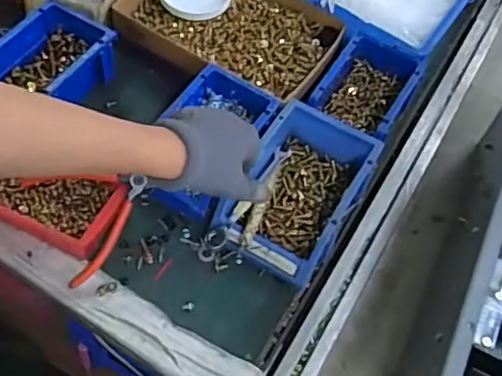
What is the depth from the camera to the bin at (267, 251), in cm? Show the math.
Edges: (339, 121), (253, 261)
Actual size across the line of sight ≈ 18.3 cm
Size in the image = sqrt((339 - 253)^2 + (261 - 121)^2) = 164 px
Focal length ≈ 570 px
Distance from the camera = focal length * actual size / size in the image = 570 * 18.3 / 164 = 63.6 cm
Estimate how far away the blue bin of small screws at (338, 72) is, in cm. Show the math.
Edges: (329, 67), (406, 105)
Actual size across the line of sight ≈ 10.9 cm
Size in the image = sqrt((406 - 329)^2 + (105 - 67)^2) = 86 px
Distance from the camera = focal length * actual size / size in the image = 570 * 10.9 / 86 = 72.2 cm
